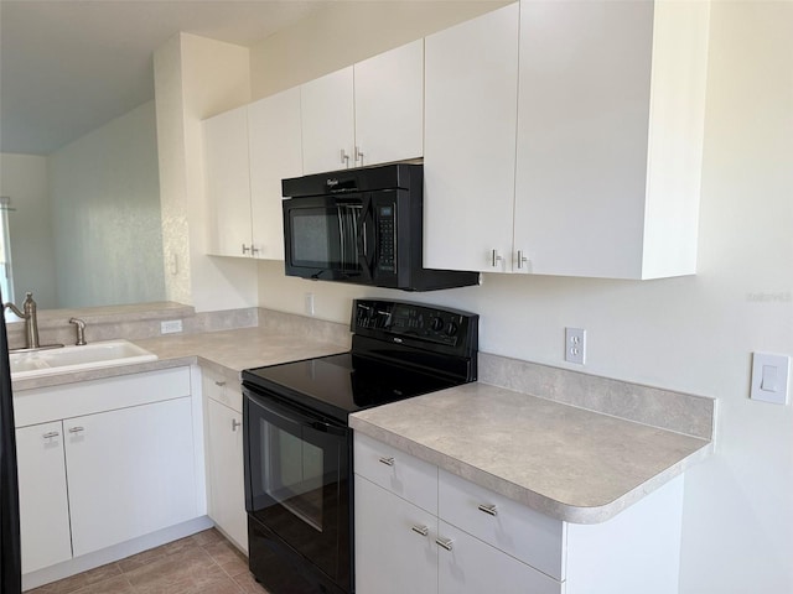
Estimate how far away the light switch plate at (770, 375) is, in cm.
131.7
